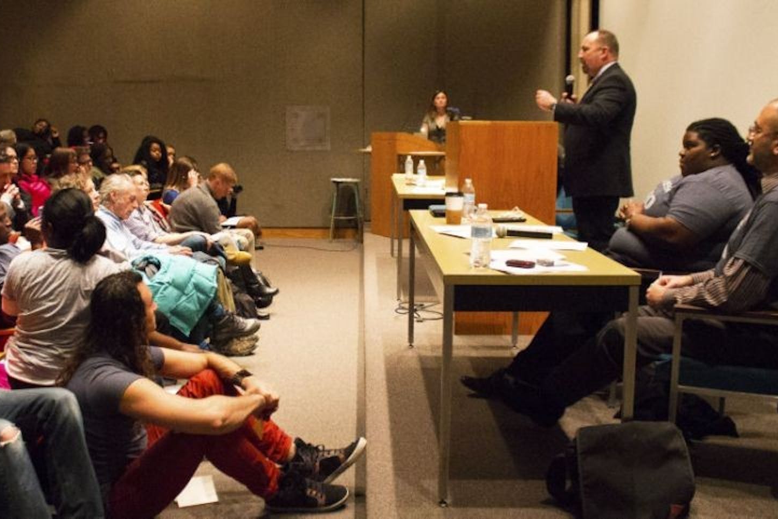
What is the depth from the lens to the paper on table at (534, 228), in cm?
351.4
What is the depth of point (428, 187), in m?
5.926
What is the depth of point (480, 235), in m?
2.723
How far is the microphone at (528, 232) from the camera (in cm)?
341.8
